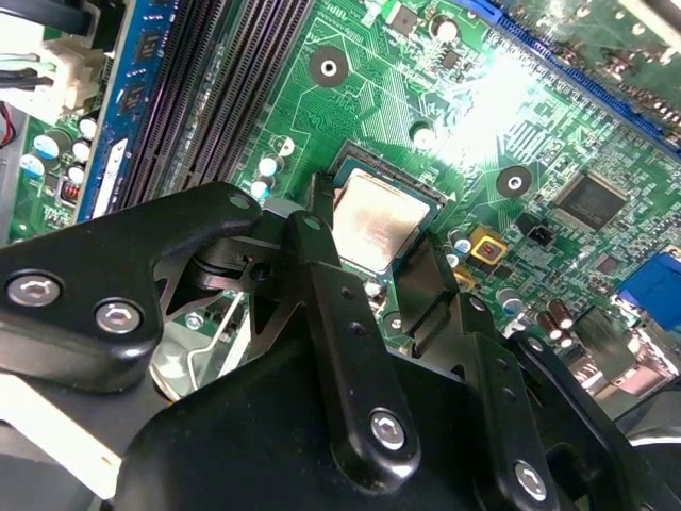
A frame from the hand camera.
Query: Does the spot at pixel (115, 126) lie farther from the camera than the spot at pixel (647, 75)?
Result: yep
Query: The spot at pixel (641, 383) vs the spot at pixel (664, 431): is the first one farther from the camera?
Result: yep
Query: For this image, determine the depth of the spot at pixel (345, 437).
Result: around 6.1 cm
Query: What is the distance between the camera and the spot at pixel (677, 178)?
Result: around 14.7 cm
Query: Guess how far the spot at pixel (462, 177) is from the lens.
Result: around 14.9 cm
